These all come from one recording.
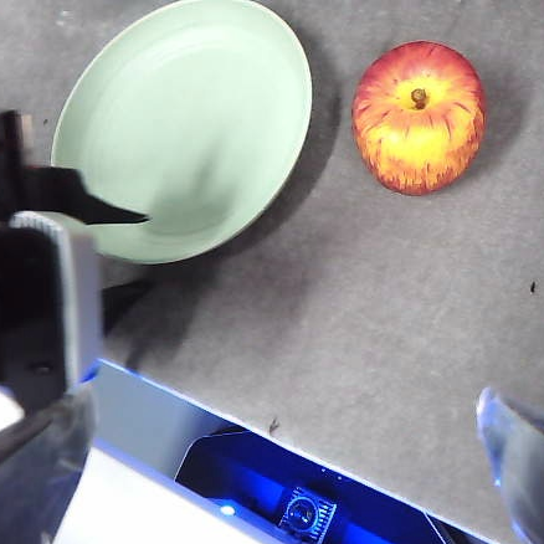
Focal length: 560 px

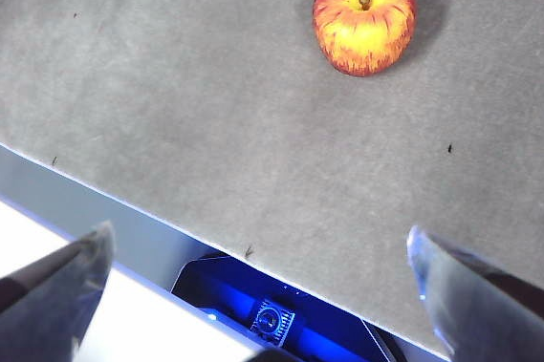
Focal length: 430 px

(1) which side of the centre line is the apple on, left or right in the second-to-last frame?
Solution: right
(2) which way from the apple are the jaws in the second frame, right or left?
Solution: left
